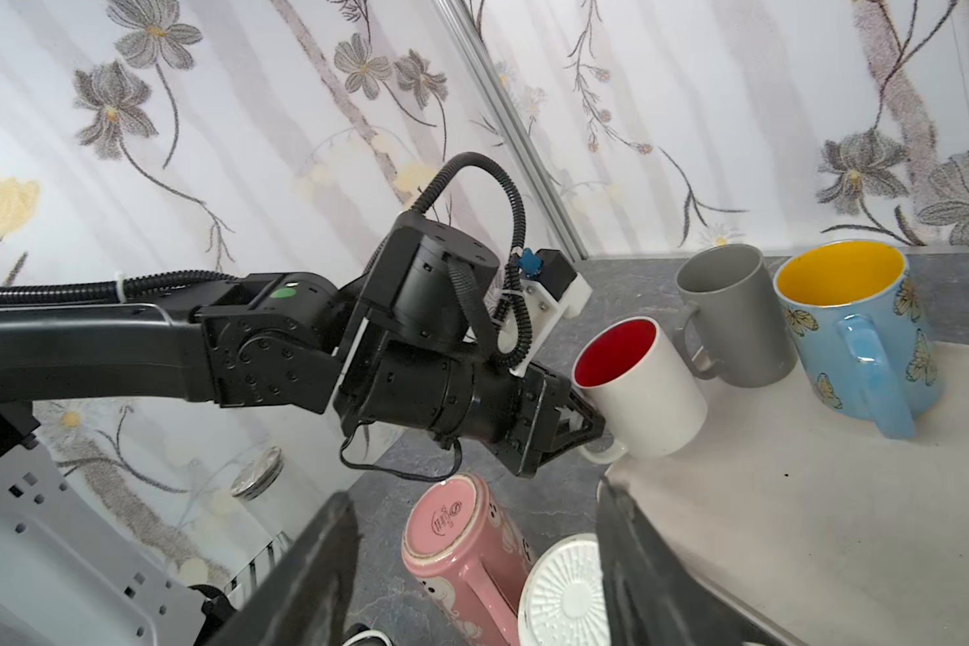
[request] Sorting detections by x ascending, would the white mug seen at (634, 377) come after or before an object sitting exactly at the image centre?
[reply] after
[request] Which half of a mirrored copy of this photo contains the white mug seen at (634, 377), right or left?
[reply] left
